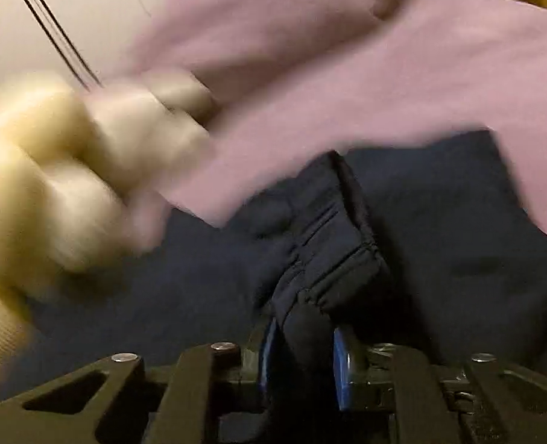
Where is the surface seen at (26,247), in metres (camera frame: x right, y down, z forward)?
(-0.276, 0.029, 0.447)

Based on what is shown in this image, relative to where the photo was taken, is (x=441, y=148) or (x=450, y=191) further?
(x=441, y=148)

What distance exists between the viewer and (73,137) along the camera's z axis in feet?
1.75

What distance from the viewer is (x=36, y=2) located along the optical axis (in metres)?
1.65

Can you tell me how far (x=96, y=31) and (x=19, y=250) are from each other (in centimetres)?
168.8

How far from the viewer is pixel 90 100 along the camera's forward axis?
0.61m

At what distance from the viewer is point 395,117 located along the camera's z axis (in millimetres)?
389

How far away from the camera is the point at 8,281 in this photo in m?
0.46

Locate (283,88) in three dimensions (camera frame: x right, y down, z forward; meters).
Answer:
(0.013, -0.189, 0.615)

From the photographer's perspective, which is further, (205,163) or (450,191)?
(205,163)

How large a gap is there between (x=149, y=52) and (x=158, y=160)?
0.739 ft

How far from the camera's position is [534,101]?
0.30 metres

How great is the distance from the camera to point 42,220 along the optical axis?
18.04 inches

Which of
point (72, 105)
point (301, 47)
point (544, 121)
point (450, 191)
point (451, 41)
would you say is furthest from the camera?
point (301, 47)

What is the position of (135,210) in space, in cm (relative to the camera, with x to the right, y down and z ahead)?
(-18.1, -1.5, 57.0)

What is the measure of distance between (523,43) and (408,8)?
0.951ft

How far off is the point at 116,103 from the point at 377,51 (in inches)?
14.30

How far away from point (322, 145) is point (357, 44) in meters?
0.25

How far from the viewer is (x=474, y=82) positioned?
36.1 centimetres

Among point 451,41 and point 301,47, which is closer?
point 451,41

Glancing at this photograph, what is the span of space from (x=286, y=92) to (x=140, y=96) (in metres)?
0.21

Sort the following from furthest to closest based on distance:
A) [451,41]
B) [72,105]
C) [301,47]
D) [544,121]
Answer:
1. [301,47]
2. [72,105]
3. [451,41]
4. [544,121]

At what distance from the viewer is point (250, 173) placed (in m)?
0.47
